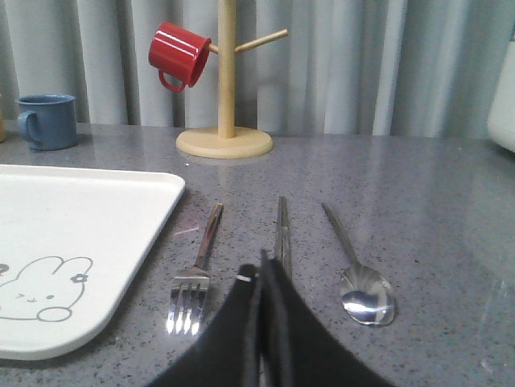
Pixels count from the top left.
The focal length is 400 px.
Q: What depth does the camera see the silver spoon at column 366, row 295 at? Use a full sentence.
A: The distance from the camera to the silver spoon at column 366, row 295 is 274 millimeters.
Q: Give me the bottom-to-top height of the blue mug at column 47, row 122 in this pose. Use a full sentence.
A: The blue mug at column 47, row 122 rises 65 millimeters from the table.
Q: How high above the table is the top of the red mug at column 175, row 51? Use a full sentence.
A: Measured up from the table, the highest point of the red mug at column 175, row 51 is at 163 millimeters.
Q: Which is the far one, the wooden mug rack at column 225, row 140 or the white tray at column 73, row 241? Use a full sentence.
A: In terms of distance to the camera, between the wooden mug rack at column 225, row 140 and the white tray at column 73, row 241 the larger belongs to the wooden mug rack.
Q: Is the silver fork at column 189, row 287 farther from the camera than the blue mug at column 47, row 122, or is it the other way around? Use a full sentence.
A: Given the silver fork at column 189, row 287 and the blue mug at column 47, row 122, the farther one from the lens is the blue mug.
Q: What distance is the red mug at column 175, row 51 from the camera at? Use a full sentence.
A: From where the picture was taken, the red mug at column 175, row 51 is about 541 millimeters away.
